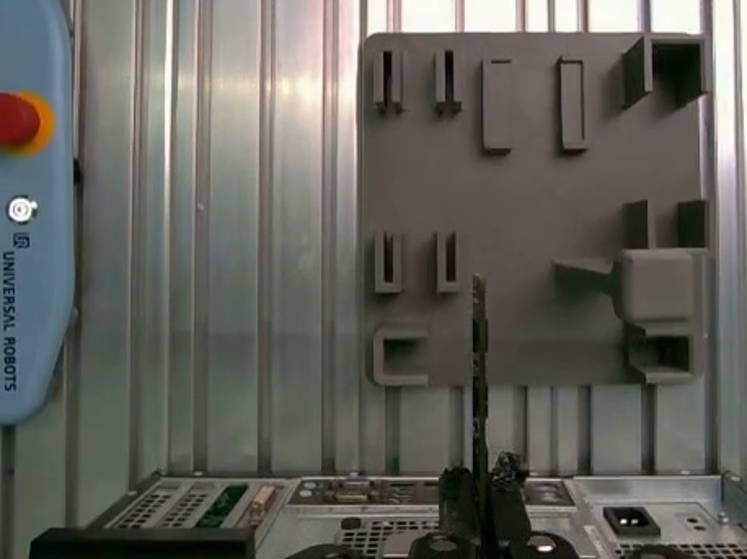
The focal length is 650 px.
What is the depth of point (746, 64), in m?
0.407
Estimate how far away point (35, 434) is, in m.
0.396
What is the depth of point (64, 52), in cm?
37.2
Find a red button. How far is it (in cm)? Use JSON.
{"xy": [5, 118], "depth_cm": 34.8}
